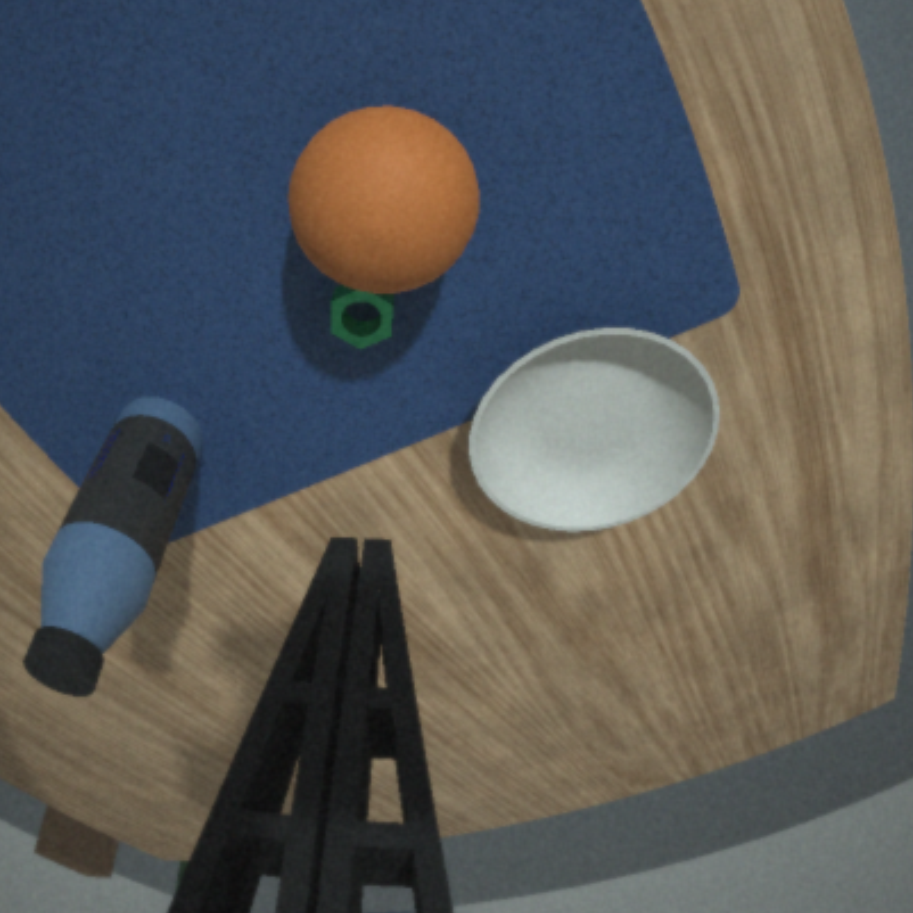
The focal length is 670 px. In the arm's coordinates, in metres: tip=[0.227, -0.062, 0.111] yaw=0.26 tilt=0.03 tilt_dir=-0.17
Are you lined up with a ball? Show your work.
Ball: at (383, 199)
Going straight down, the gripper lands at: (392, 250)
Offset right in the picture ≈ -0.002 m
Offset up in the picture ≈ 0.017 m
Picture right, in the arm's axes = (cos(yaw), sin(yaw)) = (cos(0.26), sin(0.26)) = (0.966, 0.257)
Picture up, in the arm's axes = (-sin(yaw), cos(yaw)) = (-0.257, 0.966)
Move = offset right × picture right + offset up × picture up = -0.002 × (0.966, 0.257) + 0.017 × (-0.257, 0.966) = (-0.006, 0.016) m
Goal = tip + move = (0.227, -0.062) + (-0.006, 0.016) = (0.221, -0.046) m
Length of the move = √((-0.006)² + 0.016²) = 0.017 m
Lined up (within 0.02 m)? 0.017 < 0.02, so yes
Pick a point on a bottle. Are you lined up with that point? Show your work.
Bottle: at (112, 543)
Going straight down, the gripper lands at: (392, 250)
Offset right in the picture ≈ -0.112 m
Offset up in the picture ≈ -0.108 m
Picture right, in the arm's axes = (cos(yaw), sin(yaw)) = (cos(0.26), sin(0.26)) = (0.966, 0.257)
Picture up, in the arm's axes = (-sin(yaw), cos(yaw)) = (-0.257, 0.966)
Move = offset right × picture right + offset up × picture up = -0.112 × (0.966, 0.257) + (-0.108) × (-0.257, 0.966) = (-0.080, -0.133) m
Goal = tip + move = (0.227, -0.062) + (-0.080, -0.133) = (0.147, -0.195) m
Length of the move = √((-0.080)² + (-0.133)²) = 0.155 m
Lined up (within 0.02 m)? 0.155 ≥ 0.02, so no
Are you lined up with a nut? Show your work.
Nut: at (356, 326)
Going straight down, the gripper lands at: (392, 250)
Offset right in the picture ≈ -0.018 m
Offset up in the picture ≈ -0.061 m
Picture right, in the arm's axes = (cos(yaw), sin(yaw)) = (cos(0.26), sin(0.26)) = (0.966, 0.257)
Picture up, in the arm's axes = (-sin(yaw), cos(yaw)) = (-0.257, 0.966)
Move = offset right × picture right + offset up × picture up = -0.018 × (0.966, 0.257) + (-0.061) × (-0.257, 0.966) = (-0.002, -0.064) m
Goal = tip + move = (0.227, -0.062) + (-0.002, -0.064) = (0.225, -0.126) m
Length of the move = √((-0.002)² + (-0.064)²) = 0.064 m
Lined up (within 0.02 m)? 0.064 ≥ 0.02, so no
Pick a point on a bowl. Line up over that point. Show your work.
Bowl: at (595, 429)
Going straight down, the gripper lands at: (392, 250)
Offset right in the picture ≈ 0.096 m
Offset up in the picture ≈ -0.117 m
Picture right, in the arm's axes = (cos(yaw), sin(yaw)) = (cos(0.26), sin(0.26)) = (0.966, 0.257)
Picture up, in the arm's axes = (-sin(yaw), cos(yaw)) = (-0.257, 0.966)
Move = offset right × picture right + offset up × picture up = 0.096 × (0.966, 0.257) + (-0.117) × (-0.257, 0.966) = (0.123, -0.088) m
Goal = tip + move = (0.227, -0.062) + (0.123, -0.088) = (0.350, -0.150) m
Length of the move = √(0.123² + (-0.088)²) = 0.151 m
Already lined up (within 0.02 m)? 0.151 ≥ 0.02, so no
